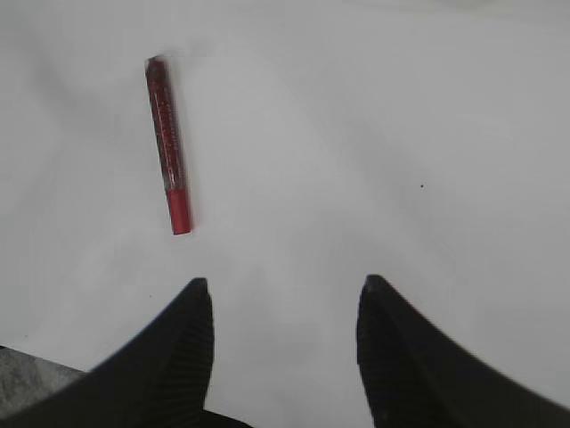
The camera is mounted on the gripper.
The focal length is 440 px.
How far off is the red glue pen located at (x=167, y=144) from the hand's fingertips? (Unit: cm)
around 22.0 cm
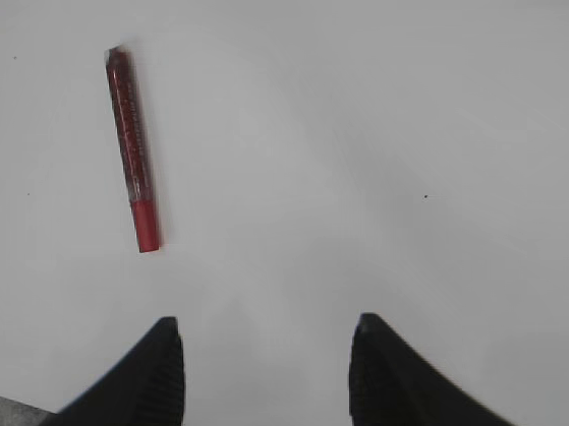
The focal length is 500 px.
How far off is the red glue pen located at (x=133, y=147) from the hand's fingertips? (Unit: cm)
around 21.9 cm
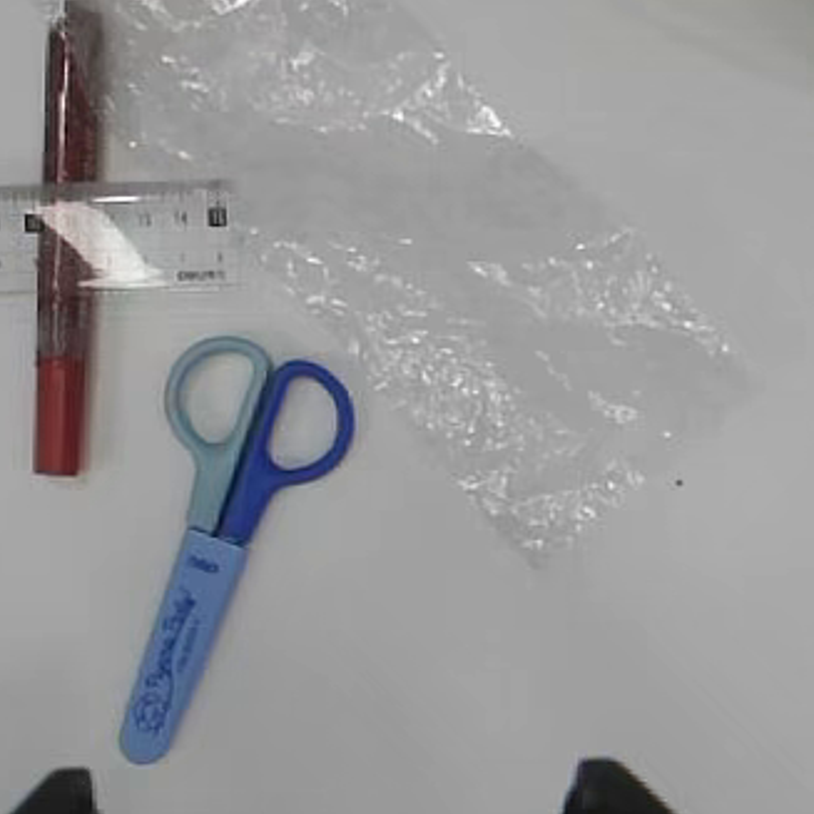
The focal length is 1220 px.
How far off is the blue scissors located at (x=242, y=491) from the hand's fingertips? (Unit: cm)
around 22.5 cm
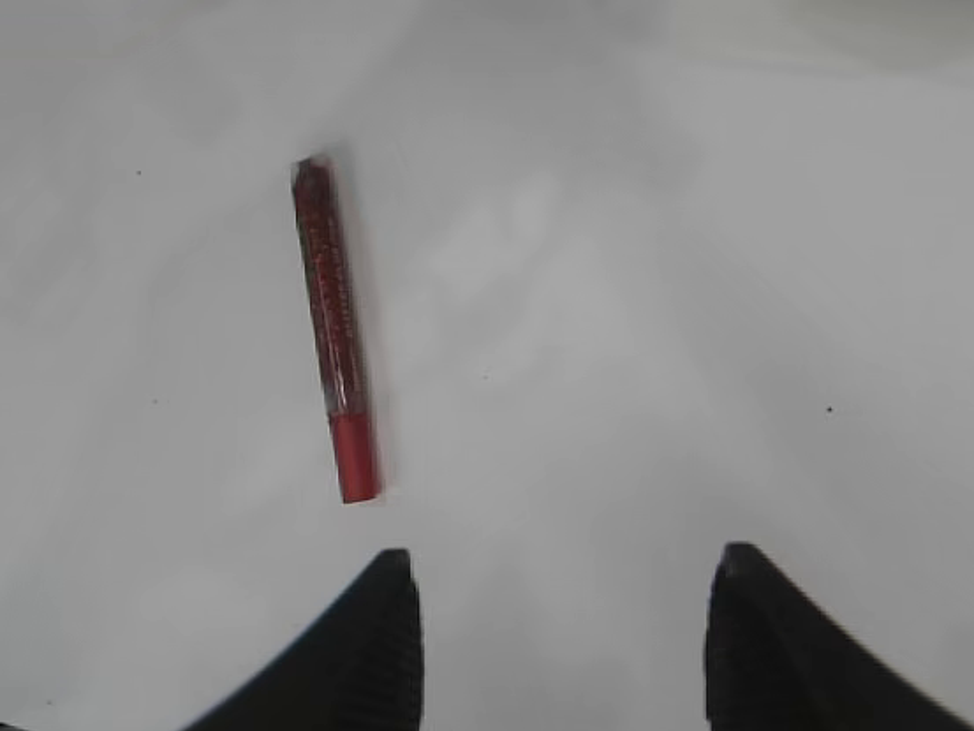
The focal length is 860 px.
How far off is the red glue located at (x=335, y=349) from the hand's fingertips? (Unit: cm)
around 21.8 cm
